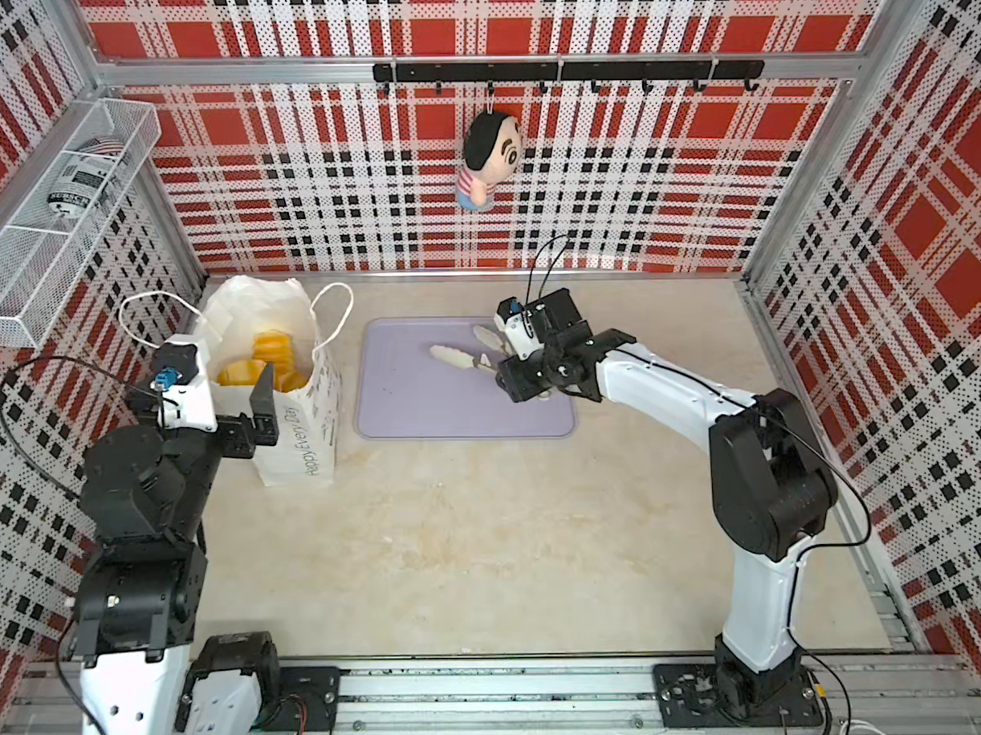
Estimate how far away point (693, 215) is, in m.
1.18
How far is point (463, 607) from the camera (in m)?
0.82
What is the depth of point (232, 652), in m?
0.66
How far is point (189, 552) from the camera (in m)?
0.48
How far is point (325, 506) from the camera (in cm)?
91.4
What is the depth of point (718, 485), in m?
0.54
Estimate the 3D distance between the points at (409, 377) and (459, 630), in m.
0.43
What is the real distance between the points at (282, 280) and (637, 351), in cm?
50.6
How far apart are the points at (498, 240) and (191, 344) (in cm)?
82.4
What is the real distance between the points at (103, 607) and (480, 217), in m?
0.93
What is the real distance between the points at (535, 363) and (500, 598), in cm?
33.9
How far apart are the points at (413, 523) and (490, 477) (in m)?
0.14
